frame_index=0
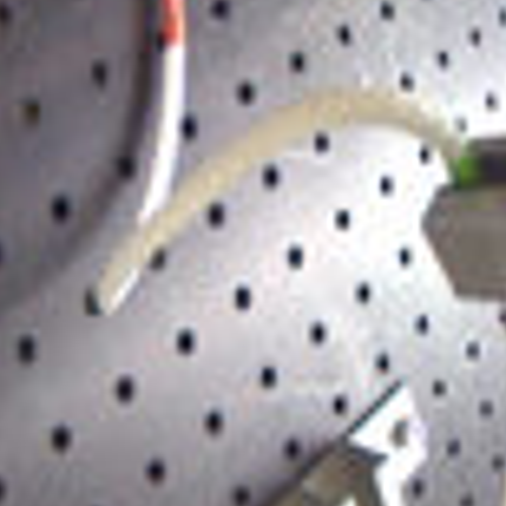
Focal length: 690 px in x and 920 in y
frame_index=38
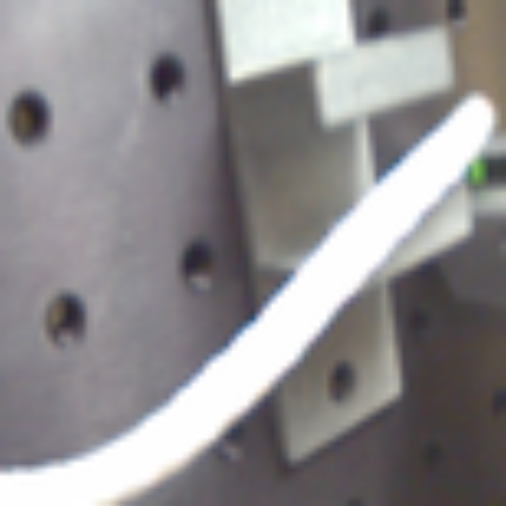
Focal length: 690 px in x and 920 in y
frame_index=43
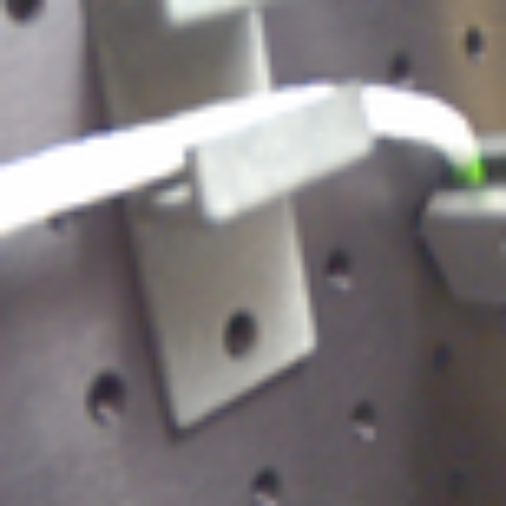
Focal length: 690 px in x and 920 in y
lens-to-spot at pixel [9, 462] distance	103 mm
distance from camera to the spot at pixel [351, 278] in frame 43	138 mm
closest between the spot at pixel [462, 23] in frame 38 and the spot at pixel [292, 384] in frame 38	the spot at pixel [292, 384] in frame 38
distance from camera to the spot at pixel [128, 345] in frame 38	116 mm
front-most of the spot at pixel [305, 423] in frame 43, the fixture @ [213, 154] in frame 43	the fixture @ [213, 154] in frame 43
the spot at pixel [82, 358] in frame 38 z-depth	111 mm
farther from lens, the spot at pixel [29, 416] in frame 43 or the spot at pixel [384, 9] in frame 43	the spot at pixel [384, 9] in frame 43
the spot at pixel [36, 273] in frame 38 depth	107 mm
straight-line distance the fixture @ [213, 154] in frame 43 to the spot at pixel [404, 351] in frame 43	74 mm
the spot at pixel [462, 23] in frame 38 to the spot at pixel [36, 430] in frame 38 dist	117 mm
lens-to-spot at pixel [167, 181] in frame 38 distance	118 mm
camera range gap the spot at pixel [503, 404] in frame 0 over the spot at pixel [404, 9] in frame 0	43 mm
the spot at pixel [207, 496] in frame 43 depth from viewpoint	122 mm
